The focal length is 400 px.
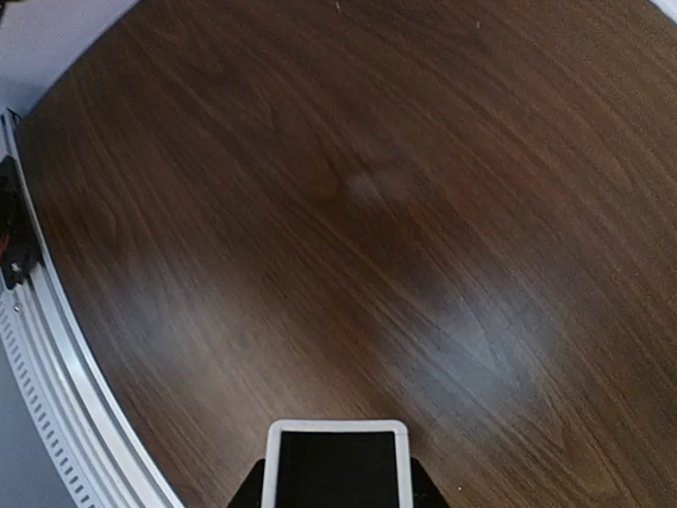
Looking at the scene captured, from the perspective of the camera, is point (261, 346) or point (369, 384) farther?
point (261, 346)

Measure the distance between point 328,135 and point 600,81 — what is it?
0.258 m

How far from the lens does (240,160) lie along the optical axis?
1.121ft

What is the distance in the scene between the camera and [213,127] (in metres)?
0.356

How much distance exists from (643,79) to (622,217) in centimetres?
15.5

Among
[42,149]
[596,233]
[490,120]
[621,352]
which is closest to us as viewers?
[621,352]

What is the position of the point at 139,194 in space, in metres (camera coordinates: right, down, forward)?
(-0.192, -0.059, 0.357)

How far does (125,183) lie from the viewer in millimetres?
364

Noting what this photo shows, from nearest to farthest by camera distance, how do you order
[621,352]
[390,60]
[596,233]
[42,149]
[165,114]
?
1. [621,352]
2. [596,233]
3. [390,60]
4. [165,114]
5. [42,149]

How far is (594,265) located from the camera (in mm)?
264

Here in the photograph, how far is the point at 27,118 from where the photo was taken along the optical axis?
1.442 feet

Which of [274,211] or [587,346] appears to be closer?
[587,346]

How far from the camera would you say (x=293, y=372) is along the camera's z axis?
29.1 cm

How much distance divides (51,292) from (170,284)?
0.542 feet

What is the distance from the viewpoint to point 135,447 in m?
0.299

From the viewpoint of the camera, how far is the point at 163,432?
299mm

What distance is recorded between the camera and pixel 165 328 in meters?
0.319

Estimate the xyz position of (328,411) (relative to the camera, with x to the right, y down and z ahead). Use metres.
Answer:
(-0.007, 0.114, 0.279)

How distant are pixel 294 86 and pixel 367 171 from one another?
11.5cm

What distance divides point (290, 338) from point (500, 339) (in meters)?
0.154

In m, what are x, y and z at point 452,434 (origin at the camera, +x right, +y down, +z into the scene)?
(0.081, 0.127, 0.259)

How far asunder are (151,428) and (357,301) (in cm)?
21.0
